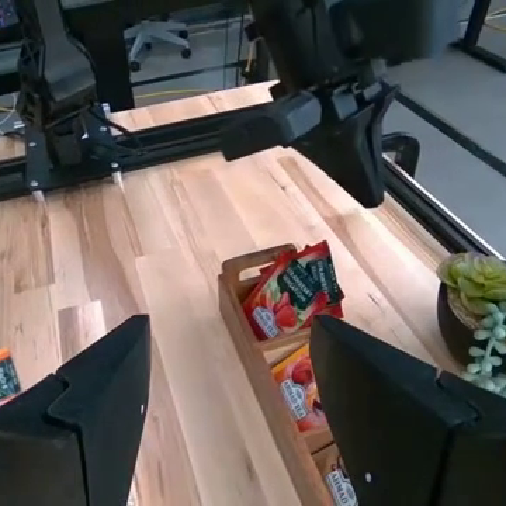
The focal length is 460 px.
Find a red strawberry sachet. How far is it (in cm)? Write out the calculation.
Pixel: (297, 293)
Opposite edges: (244, 305), (335, 277)
Size in pixels = sqrt((335 - 244)**2 + (305 - 277)**2) = 95 px
Actual size ~ 7.7 cm
Depth = focal length * actual size / size in pixels = 460 * 7.7 / 95 = 37.3 cm
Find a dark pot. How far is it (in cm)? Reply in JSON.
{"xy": [457, 332], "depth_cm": 35.1}
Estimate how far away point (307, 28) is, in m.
0.267
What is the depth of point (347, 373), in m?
0.085
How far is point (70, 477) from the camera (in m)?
0.054
